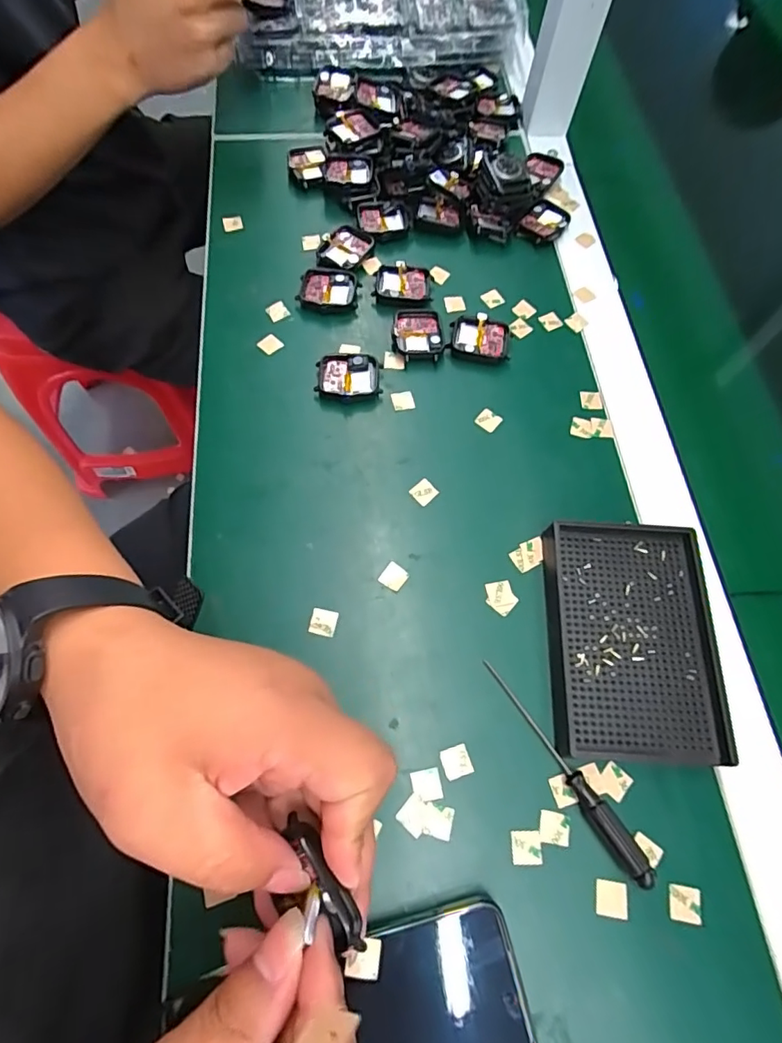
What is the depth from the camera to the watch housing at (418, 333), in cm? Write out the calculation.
Edge pixels: (417, 309), (417, 360)
Real size across the view: about 3.9 cm
Size in pixels = 360 - 309 = 51 px
Focal length: about 520 px
Depth = focal length * real size / size in pixels = 520 * 3.9 / 51 = 39.8 cm
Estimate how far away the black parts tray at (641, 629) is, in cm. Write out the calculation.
Edge pixels: (639, 526), (639, 761)
Real size across the view: about 14.0 cm
Size in pixels = 761 - 526 = 235 px
Depth = focal length * real size / size in pixels = 520 * 14.0 / 235 = 31.0 cm
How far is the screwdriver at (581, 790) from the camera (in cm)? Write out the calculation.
Edge pixels: (483, 661), (652, 887)
Real size across the view: about 15.5 cm
Size in pixels = sqrt((652 - 483)^2 + (887 - 661)^2) = 282 px
Depth = focal length * real size / size in pixels = 520 * 15.5 / 282 = 28.6 cm
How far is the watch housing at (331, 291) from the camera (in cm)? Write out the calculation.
Edge pixels: (297, 295), (357, 295)
Real size across the view: about 4.9 cm
Size in pixels = 357 - 297 = 60 px
Depth = focal length * real size / size in pixels = 520 * 4.9 / 60 = 42.5 cm
